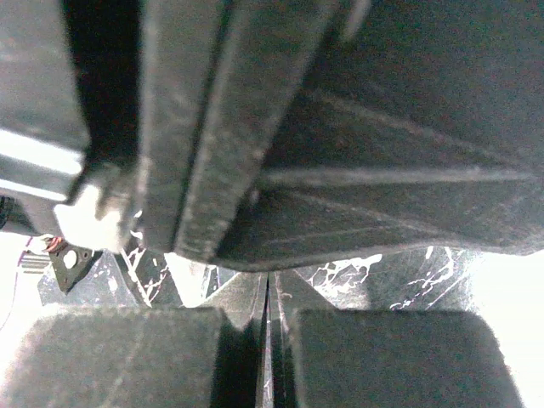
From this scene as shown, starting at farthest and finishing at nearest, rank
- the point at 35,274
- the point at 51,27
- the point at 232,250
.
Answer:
the point at 35,274, the point at 232,250, the point at 51,27

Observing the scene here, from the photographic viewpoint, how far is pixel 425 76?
3.8cm

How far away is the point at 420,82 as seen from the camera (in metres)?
0.038

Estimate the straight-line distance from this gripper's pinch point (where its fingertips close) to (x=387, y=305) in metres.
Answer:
0.097

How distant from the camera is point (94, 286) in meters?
0.352

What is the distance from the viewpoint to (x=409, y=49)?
0.035m

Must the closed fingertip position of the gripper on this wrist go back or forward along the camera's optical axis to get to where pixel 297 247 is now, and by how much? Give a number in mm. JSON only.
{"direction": "back", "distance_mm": 94}

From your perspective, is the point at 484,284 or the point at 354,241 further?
the point at 484,284

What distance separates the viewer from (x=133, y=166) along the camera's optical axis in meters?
0.039

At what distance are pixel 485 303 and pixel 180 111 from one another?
0.201 m

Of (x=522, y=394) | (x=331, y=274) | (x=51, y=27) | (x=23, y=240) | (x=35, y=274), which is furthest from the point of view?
(x=23, y=240)

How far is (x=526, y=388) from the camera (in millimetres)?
162

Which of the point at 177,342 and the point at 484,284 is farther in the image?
the point at 484,284

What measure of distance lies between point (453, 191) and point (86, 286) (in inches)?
15.47

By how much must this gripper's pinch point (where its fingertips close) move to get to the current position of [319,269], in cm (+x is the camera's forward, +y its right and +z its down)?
(7.9, 3.3, 2.2)

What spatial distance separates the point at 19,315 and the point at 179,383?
50.3cm

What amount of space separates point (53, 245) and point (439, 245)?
43.9 cm

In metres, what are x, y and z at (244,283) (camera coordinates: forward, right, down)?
(0.098, -0.008, 0.022)

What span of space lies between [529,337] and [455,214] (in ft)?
0.506

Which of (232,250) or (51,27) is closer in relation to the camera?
(51,27)

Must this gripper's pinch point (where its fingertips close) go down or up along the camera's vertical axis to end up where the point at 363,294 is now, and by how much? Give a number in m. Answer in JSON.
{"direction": "down", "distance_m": 0.035}

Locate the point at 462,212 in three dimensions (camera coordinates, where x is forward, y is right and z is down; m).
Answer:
(0.060, 0.035, 0.001)

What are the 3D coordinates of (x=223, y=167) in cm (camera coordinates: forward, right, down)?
(3.3, -0.5, -0.4)

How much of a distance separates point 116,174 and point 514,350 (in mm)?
205

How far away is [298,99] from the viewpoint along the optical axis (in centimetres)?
3.8

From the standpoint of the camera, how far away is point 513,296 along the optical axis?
6.74 inches

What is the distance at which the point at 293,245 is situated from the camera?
55mm
